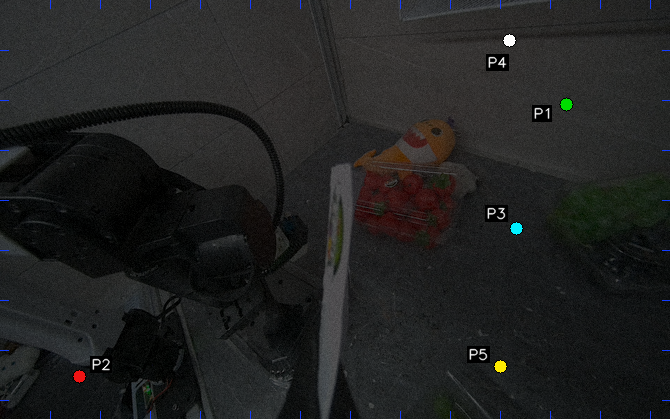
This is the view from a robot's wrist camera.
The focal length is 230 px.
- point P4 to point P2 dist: 104.4 cm.
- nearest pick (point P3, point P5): Point P5.
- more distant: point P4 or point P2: Point P2.
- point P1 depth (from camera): 40.6 cm.
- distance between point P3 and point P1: 21.7 cm.
